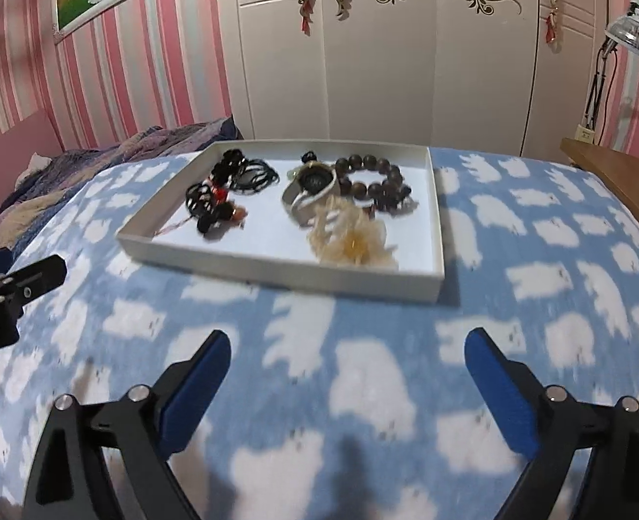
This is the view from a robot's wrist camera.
Operator: Of the surface at (130, 222) and the surface at (394, 383), which has the smaller depth?
Robot: The surface at (394, 383), it seems.
Operator: Of the surface at (239, 391) and the surface at (165, 97), which has the smaller depth?
Robot: The surface at (239, 391), it seems.
Operator: Of the surface at (196, 468) and the surface at (346, 5), which has the smaller depth?
Robot: The surface at (196, 468), it seems.
Operator: Say the depth of the surface at (388, 186). Report lengths in millimeters.
Robot: Its depth is about 335 millimetres.
Operator: Distance of the surface at (388, 186) relative to the surface at (165, 97) (millimeters)?
Robot: About 1956 millimetres.
Operator: Based on this photo, what's the distance between the surface at (394, 383) and the surface at (346, 5) (millimeters)?
Robot: Best guess: 1097 millimetres.
